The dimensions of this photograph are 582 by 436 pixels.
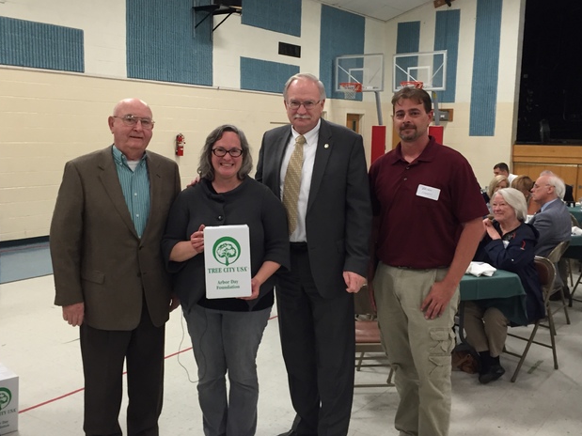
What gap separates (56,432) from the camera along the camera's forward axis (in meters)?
2.78

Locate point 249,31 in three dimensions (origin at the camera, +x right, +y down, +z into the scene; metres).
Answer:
(-0.78, -3.51, 10.49)

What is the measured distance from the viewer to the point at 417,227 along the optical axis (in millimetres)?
2352

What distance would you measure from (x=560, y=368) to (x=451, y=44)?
10.6 meters

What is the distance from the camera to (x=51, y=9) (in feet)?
24.5

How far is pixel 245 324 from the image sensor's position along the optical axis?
2.27 metres

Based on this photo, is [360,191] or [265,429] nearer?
[360,191]

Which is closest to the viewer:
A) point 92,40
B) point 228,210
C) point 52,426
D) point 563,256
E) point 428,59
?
point 228,210

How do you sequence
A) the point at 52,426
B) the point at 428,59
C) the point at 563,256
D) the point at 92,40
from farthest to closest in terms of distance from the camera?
the point at 428,59 > the point at 92,40 > the point at 563,256 > the point at 52,426

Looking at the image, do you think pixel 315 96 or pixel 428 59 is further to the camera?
pixel 428 59

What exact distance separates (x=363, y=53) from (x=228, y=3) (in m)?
5.03

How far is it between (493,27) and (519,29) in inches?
22.0

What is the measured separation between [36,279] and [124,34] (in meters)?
4.27

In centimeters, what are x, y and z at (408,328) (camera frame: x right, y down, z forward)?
(52, 48, 245)

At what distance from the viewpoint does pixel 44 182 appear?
7.74 metres

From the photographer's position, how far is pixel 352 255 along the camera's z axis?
2.36m

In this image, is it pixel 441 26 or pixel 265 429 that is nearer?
pixel 265 429

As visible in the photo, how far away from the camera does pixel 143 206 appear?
2.28m

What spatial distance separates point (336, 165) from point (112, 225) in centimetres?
95

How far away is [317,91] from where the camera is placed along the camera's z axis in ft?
7.68

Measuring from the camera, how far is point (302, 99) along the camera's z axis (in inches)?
92.6

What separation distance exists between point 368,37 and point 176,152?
257 inches

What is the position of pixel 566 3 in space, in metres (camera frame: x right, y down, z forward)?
(5.85, -4.56, 11.89)
